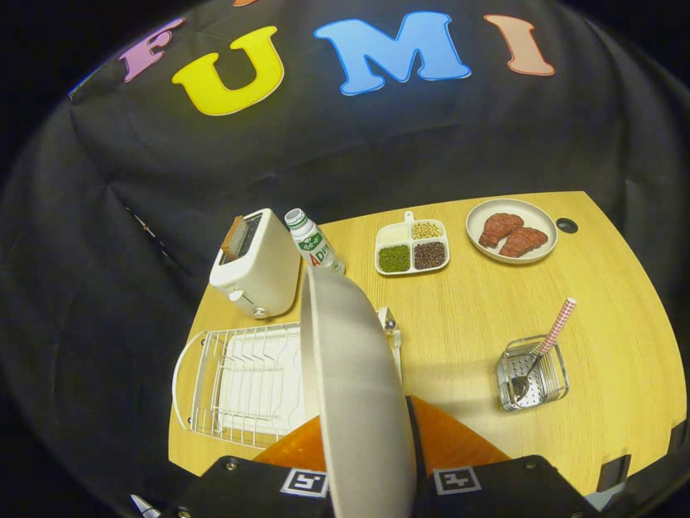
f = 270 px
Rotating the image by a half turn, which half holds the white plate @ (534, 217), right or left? left
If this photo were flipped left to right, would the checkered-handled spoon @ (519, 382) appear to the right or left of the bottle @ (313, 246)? left
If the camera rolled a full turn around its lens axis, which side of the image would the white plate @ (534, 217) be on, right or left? right
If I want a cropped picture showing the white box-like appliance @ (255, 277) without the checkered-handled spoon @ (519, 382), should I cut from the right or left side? right
